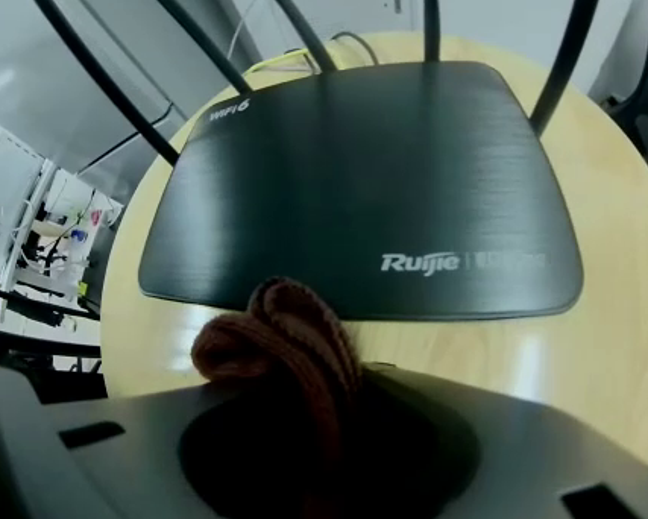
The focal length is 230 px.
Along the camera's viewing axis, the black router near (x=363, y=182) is 10.5 cm out.
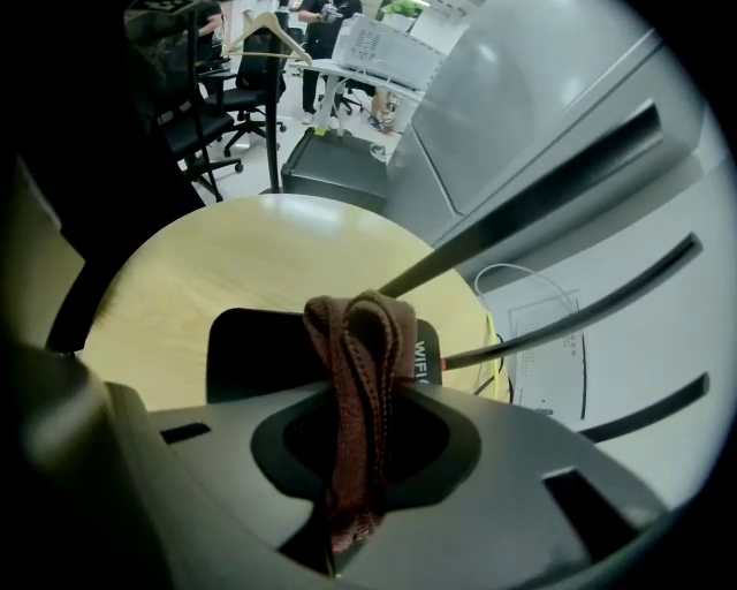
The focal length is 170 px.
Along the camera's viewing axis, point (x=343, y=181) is 54.7 cm out.
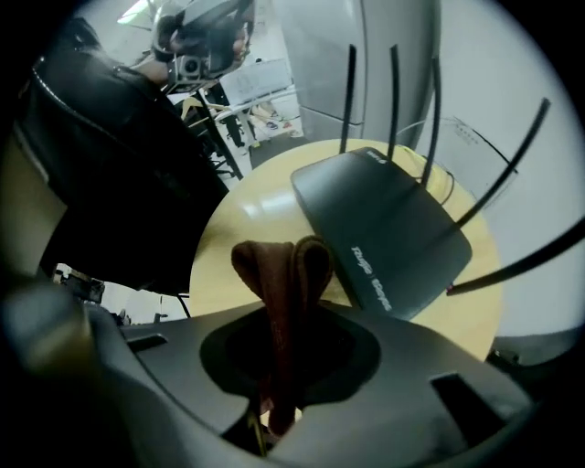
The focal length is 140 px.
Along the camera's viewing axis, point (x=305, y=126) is 78.1 cm out.
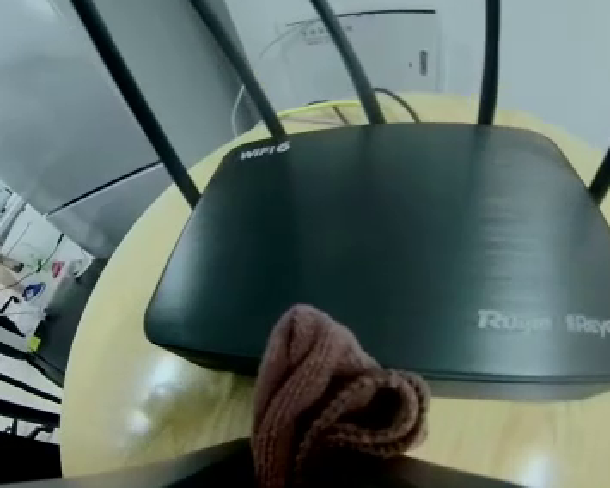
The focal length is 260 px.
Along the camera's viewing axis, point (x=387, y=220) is 12.4 cm out.
